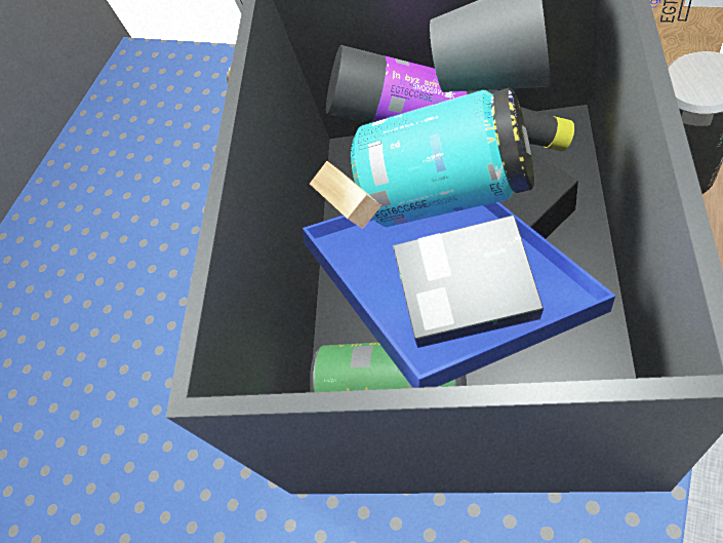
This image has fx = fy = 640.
Out of the box located at <468, 281> and the cup located at <493, 42>, which is closer in? box
Guess how far pixel <607, 377> is from the lens. (in metres) Digits only. 0.53
Need depth of pixel <679, 66> from the camera. (in metres) Digits only. 0.52
Camera-to-block located at <345, 195> range in metres? Digits only. 0.47
